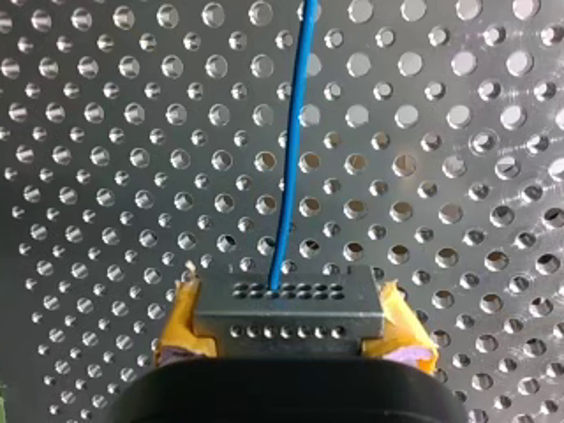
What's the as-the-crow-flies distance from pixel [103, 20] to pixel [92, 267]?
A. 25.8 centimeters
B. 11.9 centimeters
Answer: B
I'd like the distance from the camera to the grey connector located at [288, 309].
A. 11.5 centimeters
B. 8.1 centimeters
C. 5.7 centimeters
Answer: A
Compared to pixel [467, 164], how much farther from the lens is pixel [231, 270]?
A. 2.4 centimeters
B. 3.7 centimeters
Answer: B
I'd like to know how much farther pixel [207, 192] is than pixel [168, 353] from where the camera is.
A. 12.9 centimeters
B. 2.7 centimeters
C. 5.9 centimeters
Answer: A
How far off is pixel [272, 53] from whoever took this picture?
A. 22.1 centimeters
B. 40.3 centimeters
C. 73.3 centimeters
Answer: A
